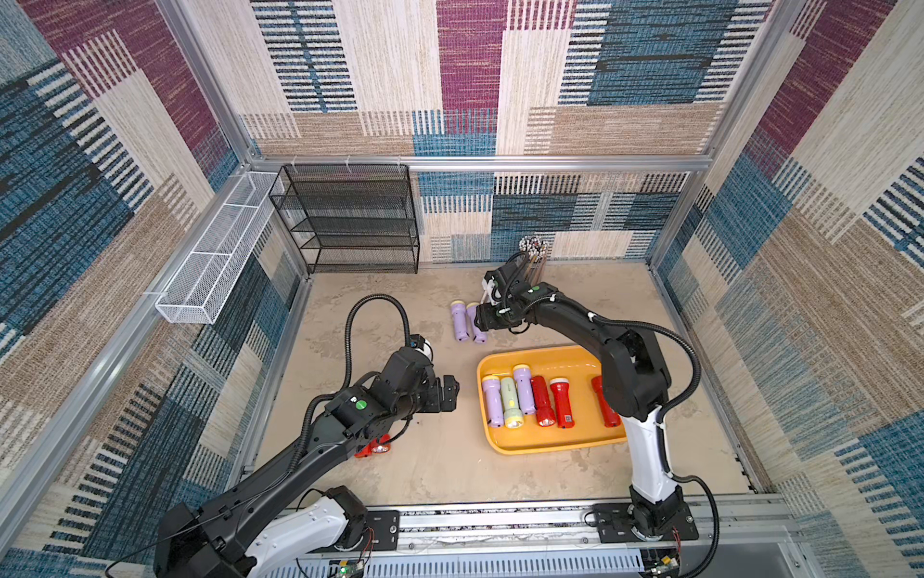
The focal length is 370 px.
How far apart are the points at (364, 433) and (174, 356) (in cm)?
47.2
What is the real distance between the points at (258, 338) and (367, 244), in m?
0.423
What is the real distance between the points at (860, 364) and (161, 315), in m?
1.203
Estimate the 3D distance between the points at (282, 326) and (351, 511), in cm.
68.1
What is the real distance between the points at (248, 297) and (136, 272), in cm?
32.6
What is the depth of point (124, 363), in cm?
57.6
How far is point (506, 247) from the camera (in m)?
1.219
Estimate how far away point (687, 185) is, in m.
1.033
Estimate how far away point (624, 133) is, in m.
0.921
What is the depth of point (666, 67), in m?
0.803
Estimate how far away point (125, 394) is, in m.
0.612
